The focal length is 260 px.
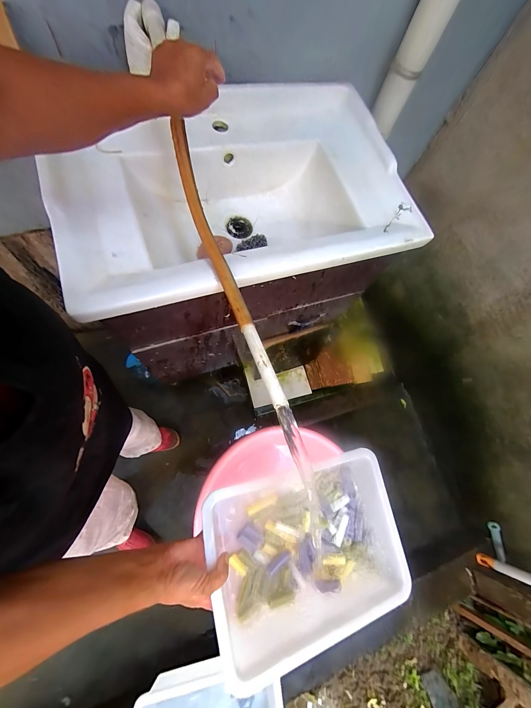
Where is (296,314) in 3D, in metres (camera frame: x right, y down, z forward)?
(0.092, -0.118, 0.772)

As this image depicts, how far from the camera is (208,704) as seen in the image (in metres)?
0.750

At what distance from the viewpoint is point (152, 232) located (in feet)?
1.829

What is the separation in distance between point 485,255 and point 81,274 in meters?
1.180

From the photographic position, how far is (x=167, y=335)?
2.022 feet

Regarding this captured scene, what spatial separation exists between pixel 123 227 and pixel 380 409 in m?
1.312

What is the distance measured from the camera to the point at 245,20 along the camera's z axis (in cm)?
48.0

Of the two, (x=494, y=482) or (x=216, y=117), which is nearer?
(x=216, y=117)

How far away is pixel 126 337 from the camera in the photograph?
546 mm

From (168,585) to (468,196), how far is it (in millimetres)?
1273

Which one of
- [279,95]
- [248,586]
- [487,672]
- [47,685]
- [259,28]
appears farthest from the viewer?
[487,672]

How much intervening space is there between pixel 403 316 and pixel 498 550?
1001 millimetres

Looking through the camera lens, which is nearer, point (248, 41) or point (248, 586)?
point (248, 586)

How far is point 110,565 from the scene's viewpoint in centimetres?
30.7

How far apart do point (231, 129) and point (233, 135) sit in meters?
0.011

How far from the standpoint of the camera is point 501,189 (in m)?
0.814

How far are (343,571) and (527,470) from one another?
0.865 m

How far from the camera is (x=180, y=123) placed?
40.5 cm

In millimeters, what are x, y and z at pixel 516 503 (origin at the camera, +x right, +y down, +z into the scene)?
(901, 536, 939)

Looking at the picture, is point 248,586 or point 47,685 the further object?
point 47,685

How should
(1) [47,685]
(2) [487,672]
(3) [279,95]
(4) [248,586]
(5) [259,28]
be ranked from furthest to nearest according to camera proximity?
(2) [487,672]
(1) [47,685]
(3) [279,95]
(5) [259,28]
(4) [248,586]

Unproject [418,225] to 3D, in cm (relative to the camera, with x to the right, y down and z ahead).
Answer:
(33.9, -28.5, 57.8)

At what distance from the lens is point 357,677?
0.919m
